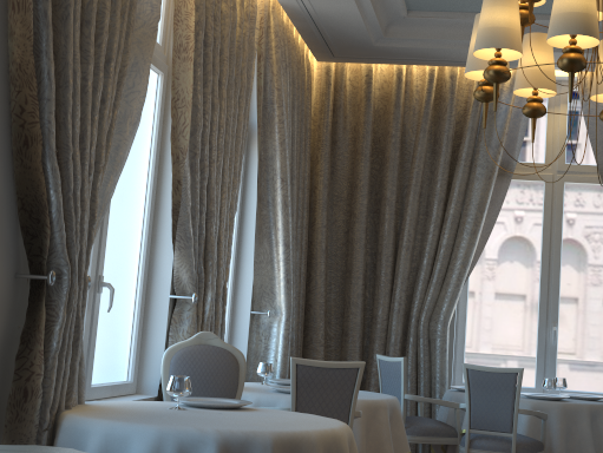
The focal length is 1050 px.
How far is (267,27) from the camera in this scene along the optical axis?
915cm

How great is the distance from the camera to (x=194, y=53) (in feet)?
23.1

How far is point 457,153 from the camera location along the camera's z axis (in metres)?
10.7

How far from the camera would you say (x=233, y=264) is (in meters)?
9.58

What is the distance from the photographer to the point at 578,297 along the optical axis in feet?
55.2

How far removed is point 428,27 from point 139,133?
12.0 ft

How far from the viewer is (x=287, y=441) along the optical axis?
4.69 metres

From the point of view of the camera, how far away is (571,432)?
859 centimetres

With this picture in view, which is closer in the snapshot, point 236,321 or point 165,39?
point 165,39

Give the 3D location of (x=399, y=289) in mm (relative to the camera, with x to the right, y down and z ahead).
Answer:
(977, 626, 10405)

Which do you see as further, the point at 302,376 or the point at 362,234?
the point at 362,234

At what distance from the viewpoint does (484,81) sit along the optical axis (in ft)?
18.2

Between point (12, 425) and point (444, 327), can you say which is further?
point (444, 327)

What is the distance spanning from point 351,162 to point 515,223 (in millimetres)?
6926

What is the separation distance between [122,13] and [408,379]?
5.73m

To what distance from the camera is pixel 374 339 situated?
10431mm

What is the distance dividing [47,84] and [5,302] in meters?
1.02

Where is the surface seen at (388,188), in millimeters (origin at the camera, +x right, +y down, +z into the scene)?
(890, -391, 10604)

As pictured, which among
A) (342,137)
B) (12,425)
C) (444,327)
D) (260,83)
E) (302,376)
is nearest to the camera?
(12,425)

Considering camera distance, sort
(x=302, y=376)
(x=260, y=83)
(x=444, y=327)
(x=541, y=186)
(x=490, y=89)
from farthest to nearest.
1. (x=541, y=186)
2. (x=444, y=327)
3. (x=260, y=83)
4. (x=302, y=376)
5. (x=490, y=89)

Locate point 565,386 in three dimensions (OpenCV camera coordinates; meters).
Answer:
(2.42, 1.46, 9.52)

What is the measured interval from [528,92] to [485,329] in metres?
11.2

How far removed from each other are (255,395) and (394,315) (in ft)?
11.2
